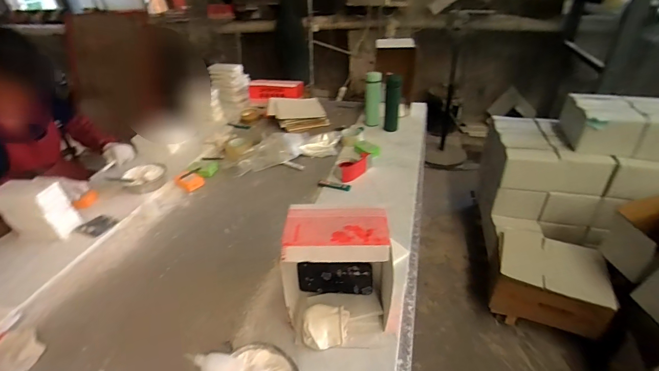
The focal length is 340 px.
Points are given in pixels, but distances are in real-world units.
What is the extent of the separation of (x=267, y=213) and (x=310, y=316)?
454mm

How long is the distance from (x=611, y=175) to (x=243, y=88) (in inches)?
77.93

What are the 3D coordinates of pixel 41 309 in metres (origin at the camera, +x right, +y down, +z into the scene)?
(-0.659, 0.282, 0.774)

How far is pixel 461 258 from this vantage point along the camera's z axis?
6.915 feet

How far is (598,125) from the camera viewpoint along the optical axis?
1.718m

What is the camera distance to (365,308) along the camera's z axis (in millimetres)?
737

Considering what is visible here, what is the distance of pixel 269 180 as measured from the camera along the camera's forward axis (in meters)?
1.231

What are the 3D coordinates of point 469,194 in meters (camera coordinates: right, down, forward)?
(0.998, 0.064, 2.414)

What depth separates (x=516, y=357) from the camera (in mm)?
1491

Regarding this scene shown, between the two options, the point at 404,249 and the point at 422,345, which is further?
the point at 422,345

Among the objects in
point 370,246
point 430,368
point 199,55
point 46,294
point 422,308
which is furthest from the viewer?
point 199,55

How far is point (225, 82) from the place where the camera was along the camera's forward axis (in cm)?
174.5

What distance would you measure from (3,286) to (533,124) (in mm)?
2414

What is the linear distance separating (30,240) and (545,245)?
6.497 feet

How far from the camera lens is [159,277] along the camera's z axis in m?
0.845

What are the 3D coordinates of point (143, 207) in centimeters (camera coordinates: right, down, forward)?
(-59.3, 6.9, 107.6)

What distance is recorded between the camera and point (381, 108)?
1.530m

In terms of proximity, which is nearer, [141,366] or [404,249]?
[141,366]

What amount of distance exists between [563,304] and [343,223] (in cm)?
138.7

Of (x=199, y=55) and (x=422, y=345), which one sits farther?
(x=199, y=55)

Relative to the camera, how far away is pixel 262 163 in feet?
4.241

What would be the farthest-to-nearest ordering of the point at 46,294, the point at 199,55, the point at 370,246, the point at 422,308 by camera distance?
the point at 199,55
the point at 422,308
the point at 46,294
the point at 370,246

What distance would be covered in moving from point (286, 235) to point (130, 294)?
0.496 m
